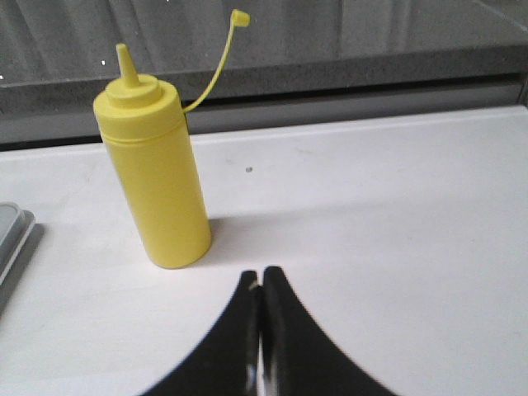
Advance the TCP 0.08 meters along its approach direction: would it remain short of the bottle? Yep.
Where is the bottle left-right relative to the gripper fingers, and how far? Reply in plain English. Estimate: 0.086 meters left.
